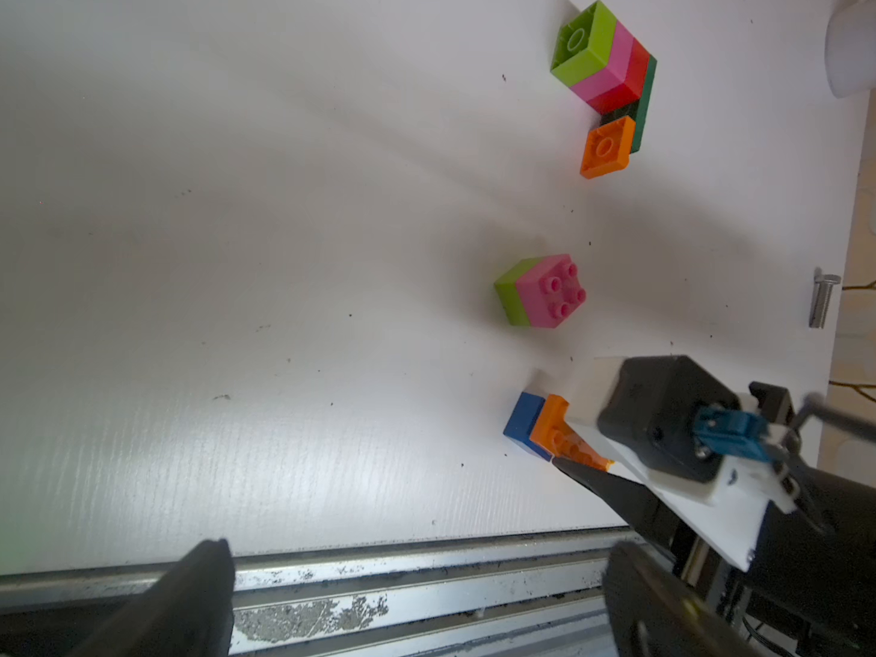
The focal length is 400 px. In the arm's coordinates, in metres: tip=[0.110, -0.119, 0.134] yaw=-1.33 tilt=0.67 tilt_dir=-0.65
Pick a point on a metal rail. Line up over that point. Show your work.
Metal rail: at (405, 605)
Where the gripper would land: (285, 425)
Offset right in the picture ≈ 0.066 m
Offset up in the picture ≈ -0.112 m
Picture right, in the arm's axes = (cos(yaw), sin(yaw)) = (cos(-1.33), sin(-1.33)) = (0.238, -0.971)
Picture up, in the arm's axes = (-sin(yaw), cos(yaw)) = (0.971, 0.238)
Move = offset right × picture right + offset up × picture up = 0.066 × (0.238, -0.971) + (-0.112) × (0.971, 0.238) = (-0.093, -0.091) m
Target = tip + move = (0.110, -0.119) + (-0.093, -0.091) = (0.017, -0.210) m
Length of the move = √((-0.093)² + (-0.091)²) = 0.130 m
Already lined up (within 0.02 m)? 0.130 ≥ 0.02, so no
